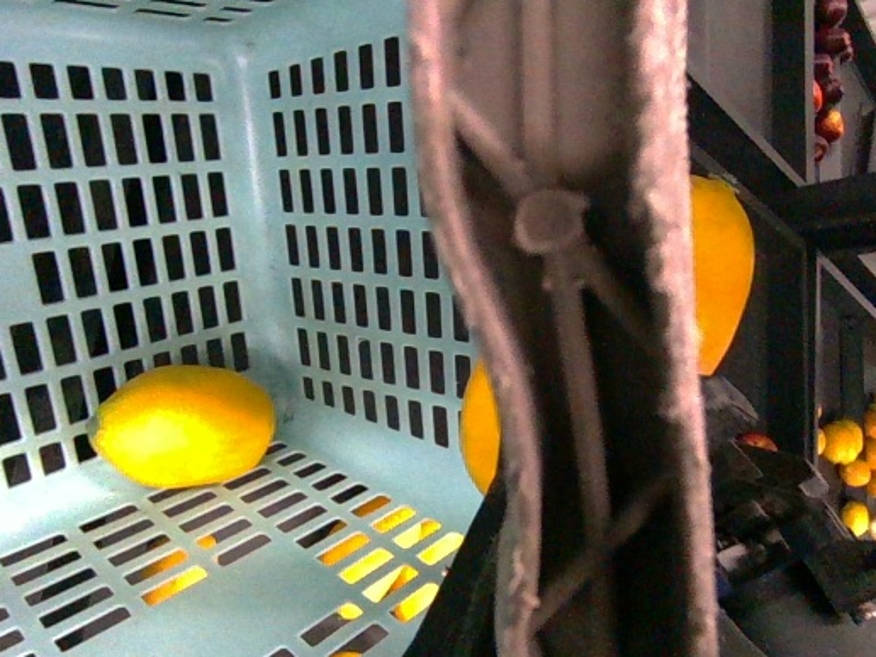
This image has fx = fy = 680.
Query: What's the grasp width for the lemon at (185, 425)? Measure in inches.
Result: Somewhere near 2.1 in.
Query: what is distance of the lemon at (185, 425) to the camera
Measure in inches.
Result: About 11.1 in.
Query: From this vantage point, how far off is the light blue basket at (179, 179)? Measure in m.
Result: The depth is 0.303 m.
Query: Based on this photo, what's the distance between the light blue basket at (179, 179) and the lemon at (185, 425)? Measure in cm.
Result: Somewhere around 11.1 cm.
